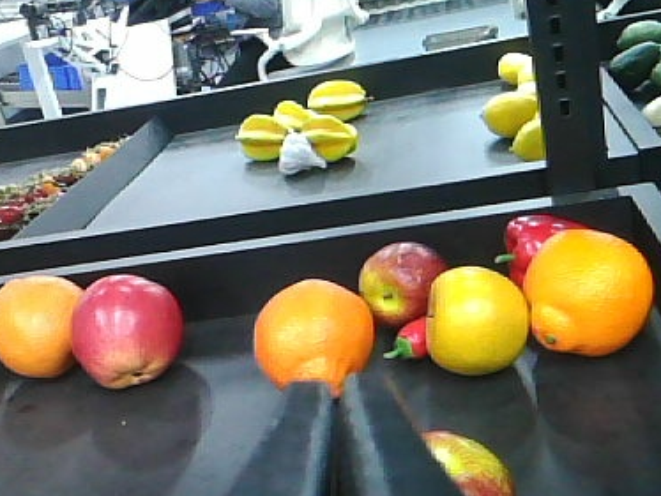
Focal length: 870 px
Input: The spot at (584,270) to the spot at (235,161), how far, in centimeters? Format: JSON
Output: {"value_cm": 87.8}
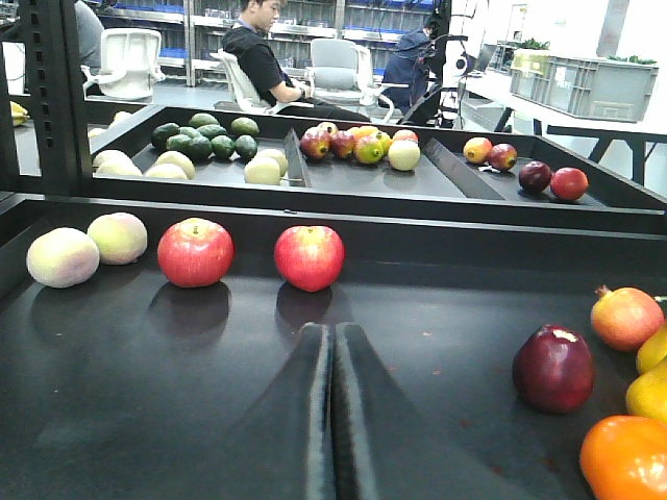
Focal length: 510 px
Input: The spot at (105,431) to the spot at (304,223), how far, in centimeters? Format: JSON
Output: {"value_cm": 43.3}
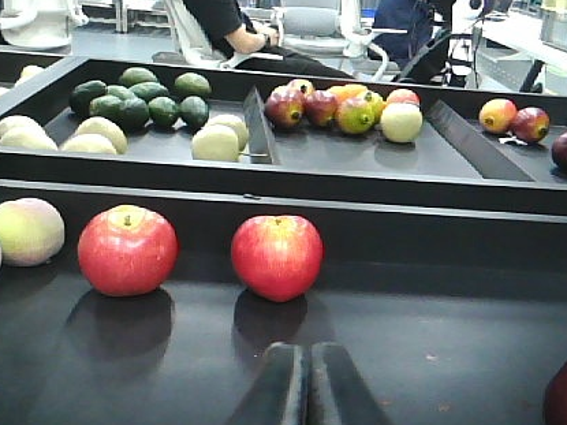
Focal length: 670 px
Input: The spot at (361,258) to the spot at (335,379), how far, in centimeters? Format: JSON
Output: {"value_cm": 75.6}
